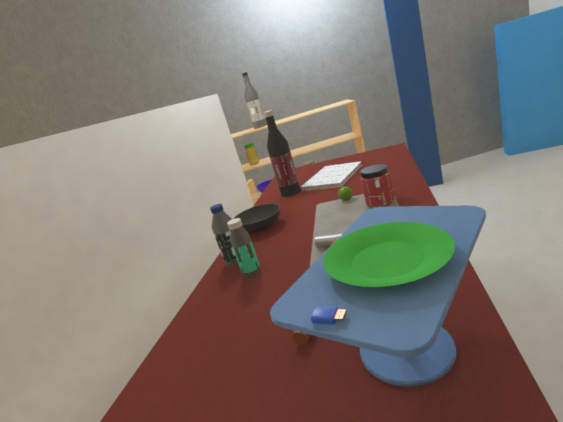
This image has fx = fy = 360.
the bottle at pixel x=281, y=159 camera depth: 1.25 m.
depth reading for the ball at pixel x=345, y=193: 1.07 m.
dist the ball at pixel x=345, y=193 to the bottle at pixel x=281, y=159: 0.29 m.
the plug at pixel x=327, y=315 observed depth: 0.36 m.
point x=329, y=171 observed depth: 1.40 m.
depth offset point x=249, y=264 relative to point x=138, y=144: -0.22 m.
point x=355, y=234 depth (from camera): 0.49 m.
